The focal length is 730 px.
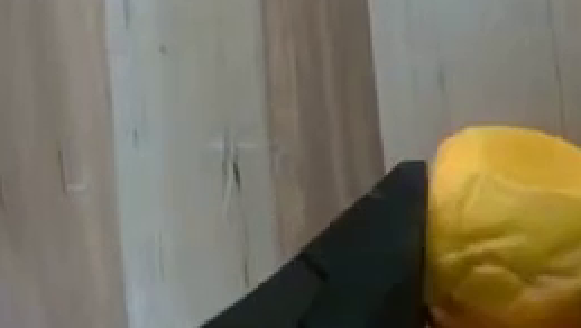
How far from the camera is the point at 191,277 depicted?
0.12 m

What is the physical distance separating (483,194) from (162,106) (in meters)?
0.06

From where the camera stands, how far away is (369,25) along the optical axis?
114mm

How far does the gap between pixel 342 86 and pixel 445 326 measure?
0.141 feet

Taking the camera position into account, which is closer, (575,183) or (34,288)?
(575,183)

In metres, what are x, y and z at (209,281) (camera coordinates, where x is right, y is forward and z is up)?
(-0.012, 0.123, -0.018)

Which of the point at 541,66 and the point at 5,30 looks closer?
the point at 541,66

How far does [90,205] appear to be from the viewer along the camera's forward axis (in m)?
0.13

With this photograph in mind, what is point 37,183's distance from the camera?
13.2 centimetres

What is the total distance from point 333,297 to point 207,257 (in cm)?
5.7

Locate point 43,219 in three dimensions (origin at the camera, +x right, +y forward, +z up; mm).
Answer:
(-39, 132, -8)

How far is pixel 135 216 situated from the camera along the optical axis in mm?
127

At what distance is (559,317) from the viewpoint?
84 mm

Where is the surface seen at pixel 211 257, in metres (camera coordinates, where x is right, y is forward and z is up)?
(-0.012, 0.123, -0.015)

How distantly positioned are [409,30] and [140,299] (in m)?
0.06

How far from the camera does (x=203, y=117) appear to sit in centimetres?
12.3

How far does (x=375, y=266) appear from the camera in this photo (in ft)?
0.24

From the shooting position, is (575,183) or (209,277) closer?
(575,183)

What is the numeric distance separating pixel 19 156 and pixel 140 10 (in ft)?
0.10

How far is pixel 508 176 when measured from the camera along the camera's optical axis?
0.289 ft
